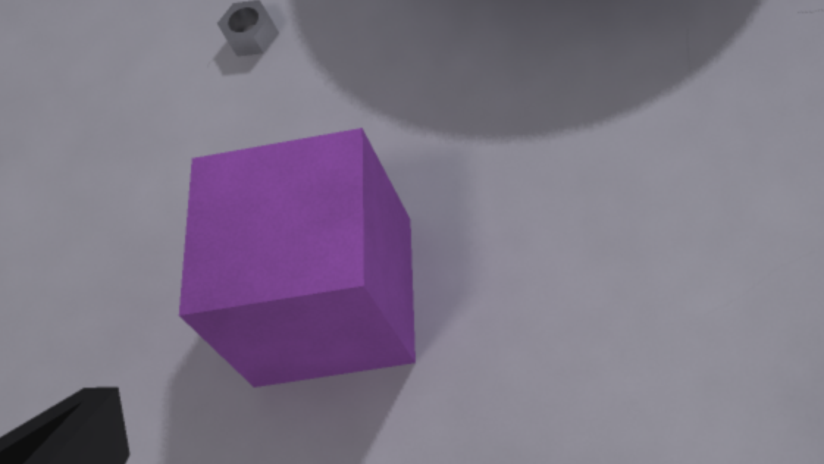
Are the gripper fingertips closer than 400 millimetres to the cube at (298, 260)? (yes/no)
yes
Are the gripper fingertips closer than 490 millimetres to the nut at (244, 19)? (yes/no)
yes
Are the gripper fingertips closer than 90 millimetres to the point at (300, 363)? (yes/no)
no
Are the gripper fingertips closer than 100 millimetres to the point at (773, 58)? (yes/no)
no
